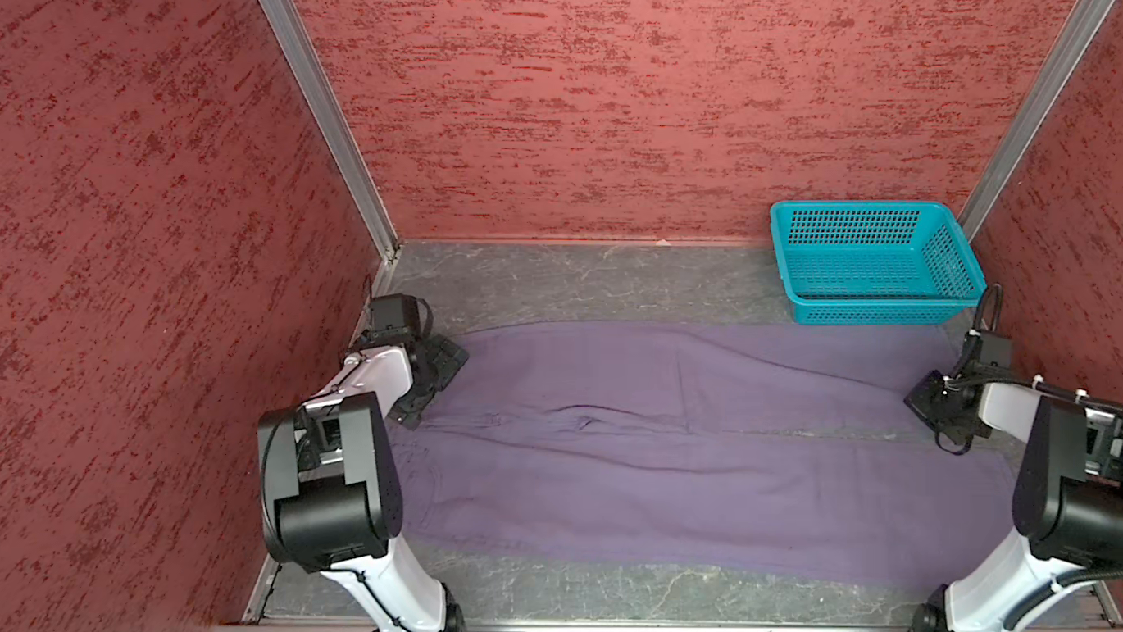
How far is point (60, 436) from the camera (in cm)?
56.9
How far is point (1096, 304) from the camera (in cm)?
88.9
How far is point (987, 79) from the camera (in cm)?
98.5
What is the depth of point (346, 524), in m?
0.478
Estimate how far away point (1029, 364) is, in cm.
104.7
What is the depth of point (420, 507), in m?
0.876
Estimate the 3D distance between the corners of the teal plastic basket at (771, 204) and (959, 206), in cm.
37.2
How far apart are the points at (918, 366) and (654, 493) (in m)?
0.532
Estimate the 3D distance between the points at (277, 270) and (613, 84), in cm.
60.2
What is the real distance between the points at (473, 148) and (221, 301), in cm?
47.7
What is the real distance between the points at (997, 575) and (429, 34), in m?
1.024
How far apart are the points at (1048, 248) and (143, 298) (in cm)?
129.2
